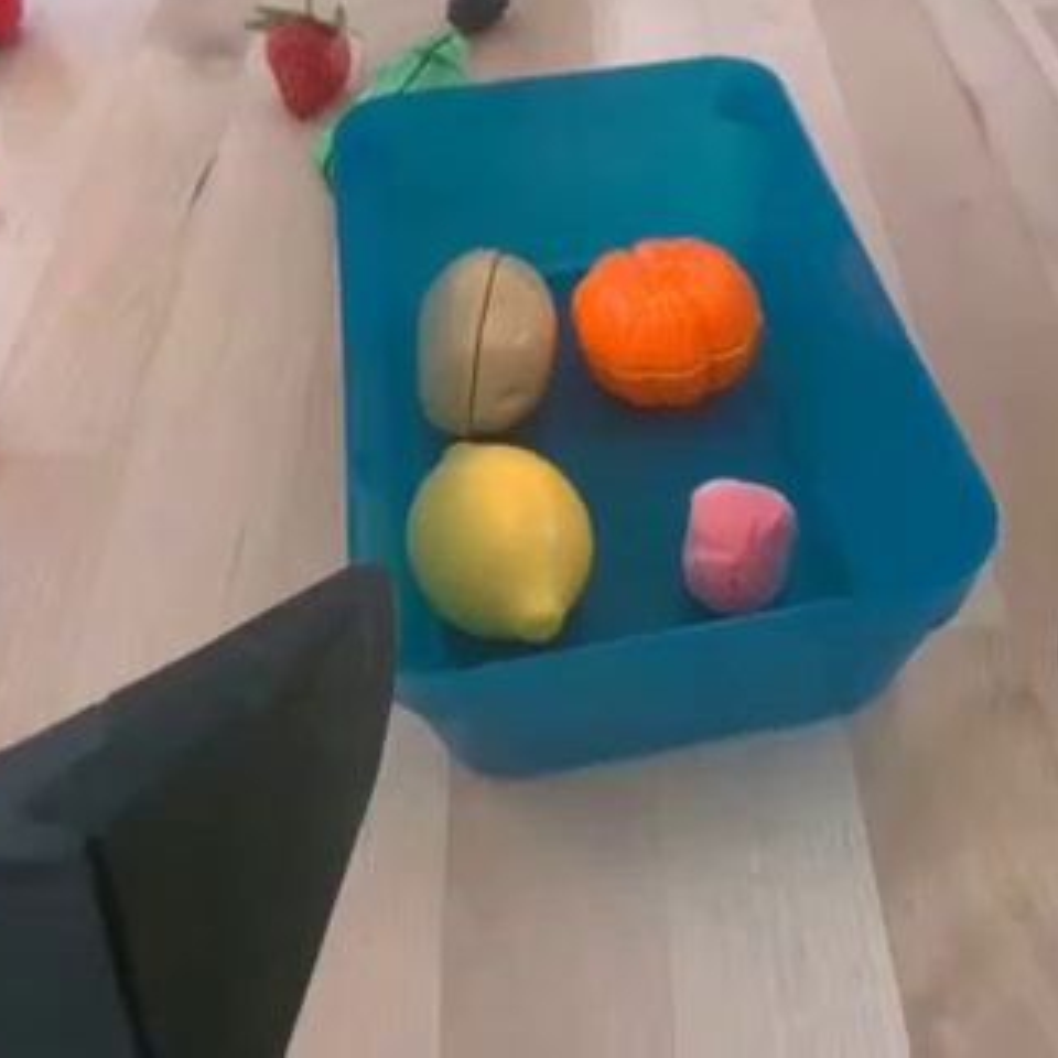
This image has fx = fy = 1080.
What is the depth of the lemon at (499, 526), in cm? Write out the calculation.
Real span ≈ 4.5 cm
Opposite edges: (499, 444), (499, 636)
Apparent span = 636 - 444 = 192 px
Depth = focal length · real span / apparent span = 1080 · 4.5 / 192 = 25.3 cm
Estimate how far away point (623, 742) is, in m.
0.240
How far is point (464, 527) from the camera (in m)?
0.246
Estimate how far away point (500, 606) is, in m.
0.242
